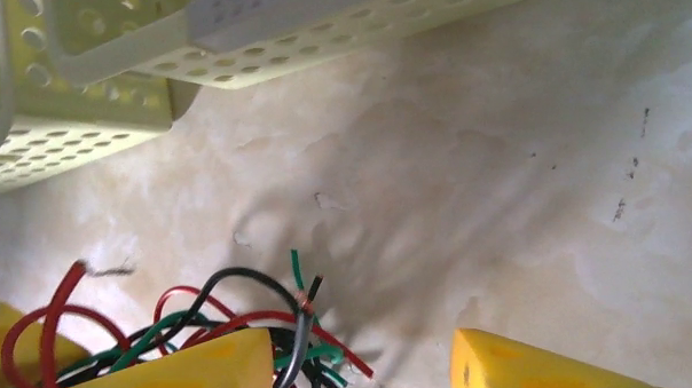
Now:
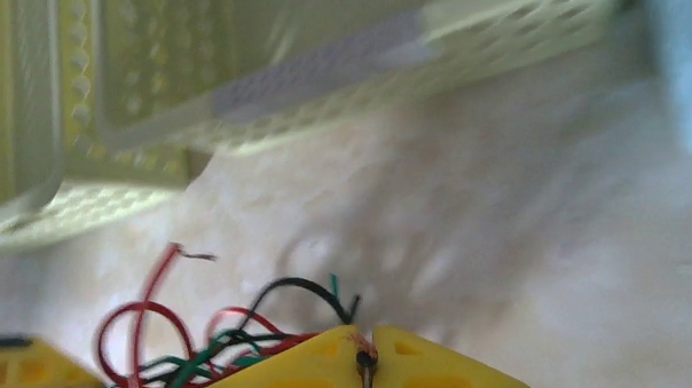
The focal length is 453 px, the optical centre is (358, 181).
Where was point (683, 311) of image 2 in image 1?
out of view
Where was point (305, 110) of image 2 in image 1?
[307, 35]
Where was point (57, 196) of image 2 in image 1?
[11, 139]
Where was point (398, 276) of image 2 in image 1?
[414, 234]
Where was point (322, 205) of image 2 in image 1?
[326, 150]
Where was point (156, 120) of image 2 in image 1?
[119, 45]
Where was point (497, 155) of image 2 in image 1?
[540, 94]
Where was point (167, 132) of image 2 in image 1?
[133, 60]
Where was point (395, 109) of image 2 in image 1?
[416, 36]
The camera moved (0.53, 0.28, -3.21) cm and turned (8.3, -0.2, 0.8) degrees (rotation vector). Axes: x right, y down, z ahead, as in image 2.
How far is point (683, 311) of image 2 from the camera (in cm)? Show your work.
In image 1: out of view, so can't triangulate
Depth by eye: about 16.1 cm
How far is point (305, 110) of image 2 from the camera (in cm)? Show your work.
In image 1: (307, 35)
Lens distortion: small
With the camera's turn undone = (307, 35) rotated by (-8.3, 0.2, -0.8) degrees = (309, 105)
Shift in y = 105 - 110 = -5 px, too small to triangulate
Depth by eye: about 19.7 cm
